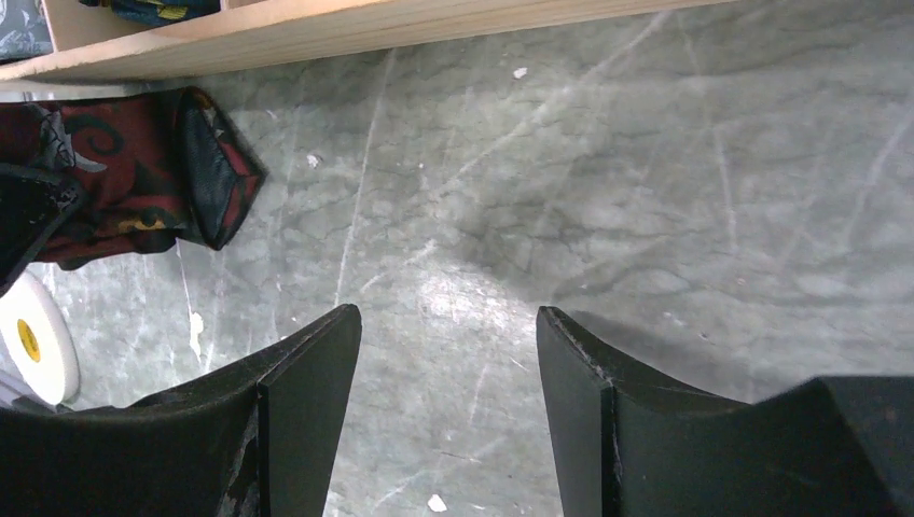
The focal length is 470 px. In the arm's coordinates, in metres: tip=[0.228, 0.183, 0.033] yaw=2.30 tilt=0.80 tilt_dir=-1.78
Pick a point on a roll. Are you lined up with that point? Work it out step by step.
Roll: pixel (32, 327)
Spot straight below the gripper: (485, 293)
Error right in the image ≈ -0.425 m
Error up in the image ≈ -0.100 m
Image right, in the arm's axes = (cos(yaw), sin(yaw)) = (cos(2.30), sin(2.30)) = (-0.666, 0.746)
Image up, in the arm's axes = (-sin(yaw), cos(yaw)) = (-0.746, -0.666)
Move = error right · image right + error up · image up = -0.425 · (-0.666, 0.746) + (-0.100) · (-0.746, -0.666) = (0.358, -0.250) m
Target = tip + move = (0.228, 0.183) + (0.358, -0.250) = (0.586, -0.067) m
Length of the move = √(0.358² + (-0.250)²) = 0.437 m
Lined up (within 0.02 m)? 0.437 ≥ 0.02, so no
